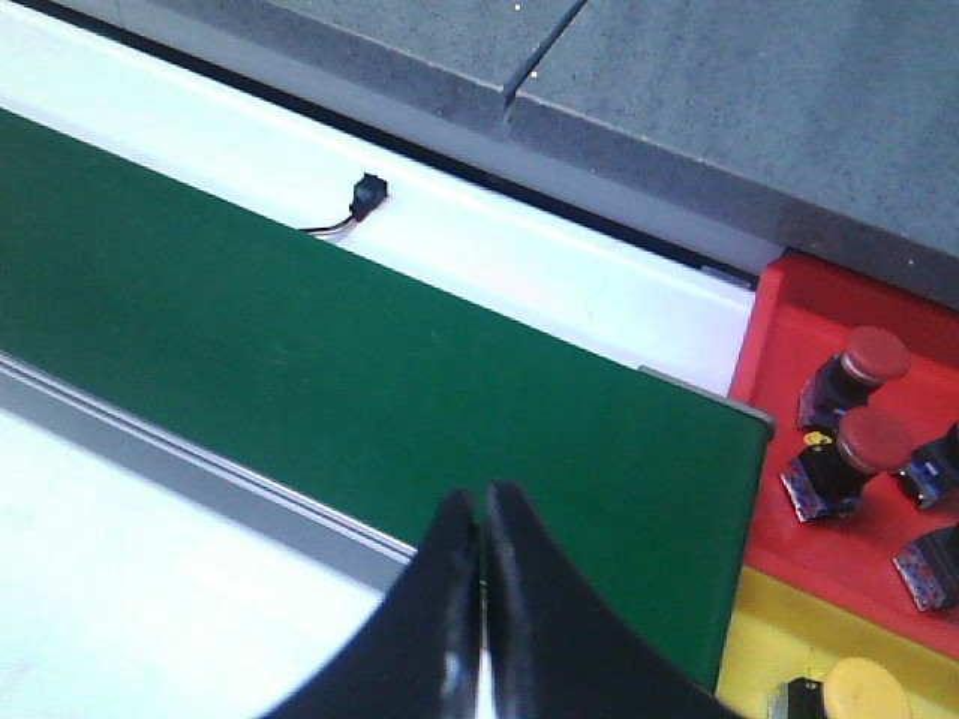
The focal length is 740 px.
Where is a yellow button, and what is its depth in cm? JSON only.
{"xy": [860, 689], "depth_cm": 31.4}
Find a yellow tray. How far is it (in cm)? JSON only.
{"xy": [787, 635], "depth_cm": 39.9}
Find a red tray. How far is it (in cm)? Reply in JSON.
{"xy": [811, 300], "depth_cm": 54.0}
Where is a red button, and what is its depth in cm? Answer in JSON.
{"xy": [877, 352], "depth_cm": 42.8}
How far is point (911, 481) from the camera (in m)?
0.454
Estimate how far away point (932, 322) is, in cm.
51.0
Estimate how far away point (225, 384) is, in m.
0.379
